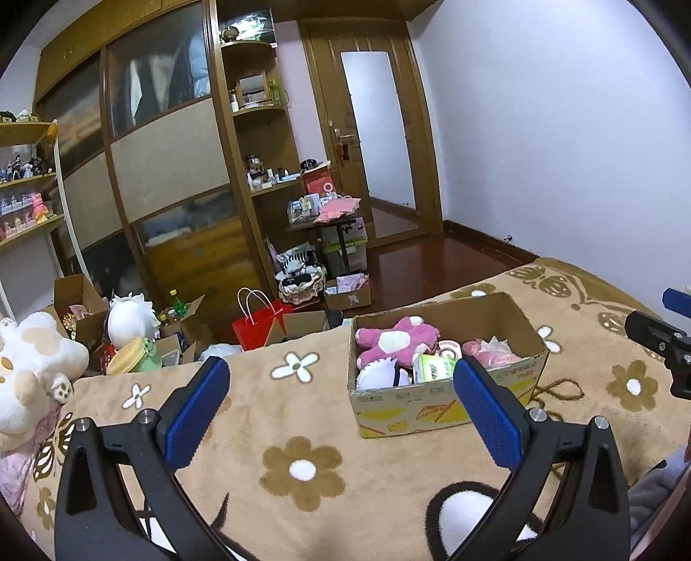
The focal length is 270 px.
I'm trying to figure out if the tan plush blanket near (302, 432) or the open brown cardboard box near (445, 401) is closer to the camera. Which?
the open brown cardboard box
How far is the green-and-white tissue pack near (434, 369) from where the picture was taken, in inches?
11.1 in
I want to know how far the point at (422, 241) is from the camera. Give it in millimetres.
2156 mm
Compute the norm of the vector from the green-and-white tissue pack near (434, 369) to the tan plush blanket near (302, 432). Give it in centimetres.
21.0 cm
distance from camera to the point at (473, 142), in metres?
1.555 m
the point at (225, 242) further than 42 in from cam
yes
